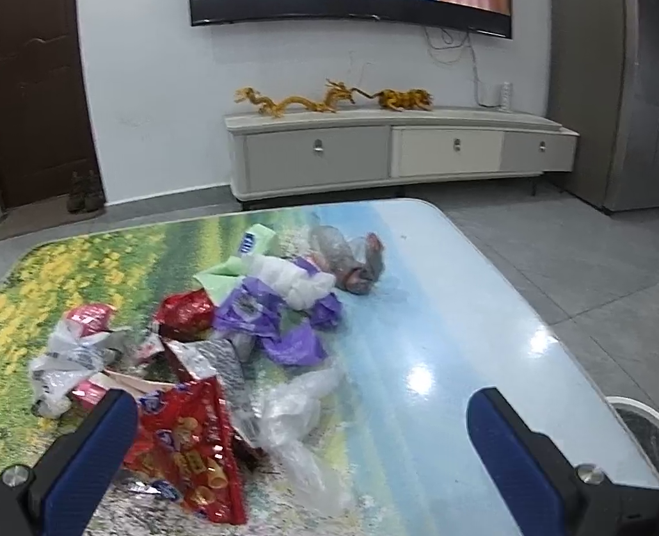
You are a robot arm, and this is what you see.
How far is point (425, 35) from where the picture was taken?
1.599 meters
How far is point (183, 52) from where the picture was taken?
1.368 meters
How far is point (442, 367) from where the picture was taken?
0.275 meters
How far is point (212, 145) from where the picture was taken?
1.614 meters
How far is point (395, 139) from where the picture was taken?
1.534 meters
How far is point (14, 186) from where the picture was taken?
1.867 meters
